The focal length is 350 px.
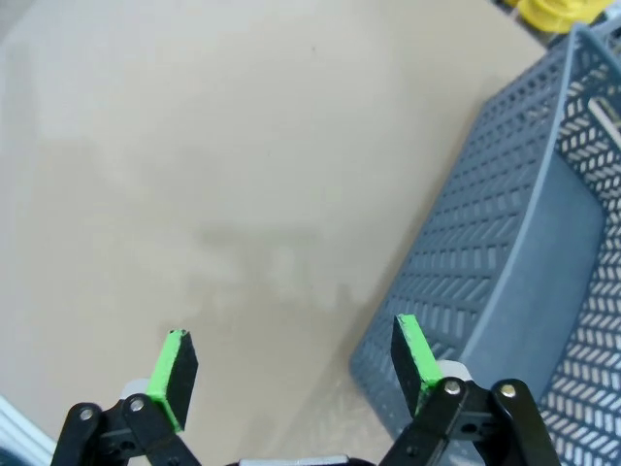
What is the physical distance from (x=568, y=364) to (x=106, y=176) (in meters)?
0.43

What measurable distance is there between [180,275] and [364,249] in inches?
5.09

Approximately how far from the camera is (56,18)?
0.22 metres

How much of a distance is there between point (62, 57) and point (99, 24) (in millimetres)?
43

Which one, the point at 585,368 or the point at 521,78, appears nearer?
the point at 521,78

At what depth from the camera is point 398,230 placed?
10.04 inches

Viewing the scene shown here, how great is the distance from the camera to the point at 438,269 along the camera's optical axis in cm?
19.8

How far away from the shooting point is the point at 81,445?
0.07 m

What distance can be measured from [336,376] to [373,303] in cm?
5.9

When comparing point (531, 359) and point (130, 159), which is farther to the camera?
point (531, 359)

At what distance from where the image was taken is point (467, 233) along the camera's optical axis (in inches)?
7.31

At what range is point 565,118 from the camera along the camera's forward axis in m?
0.24

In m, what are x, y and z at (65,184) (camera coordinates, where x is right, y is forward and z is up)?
(-0.182, 0.218, 0.042)

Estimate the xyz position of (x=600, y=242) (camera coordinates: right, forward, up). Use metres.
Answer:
(0.314, 0.290, -0.001)

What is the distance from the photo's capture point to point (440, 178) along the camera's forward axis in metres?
0.26

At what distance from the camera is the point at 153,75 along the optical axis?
233 millimetres

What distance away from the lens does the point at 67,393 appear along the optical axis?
0.21 metres

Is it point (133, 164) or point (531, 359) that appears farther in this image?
point (531, 359)

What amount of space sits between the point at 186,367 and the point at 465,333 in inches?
4.55

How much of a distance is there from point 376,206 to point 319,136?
0.216 feet

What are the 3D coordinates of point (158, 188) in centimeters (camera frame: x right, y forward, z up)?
(-10.5, 23.0, 3.7)
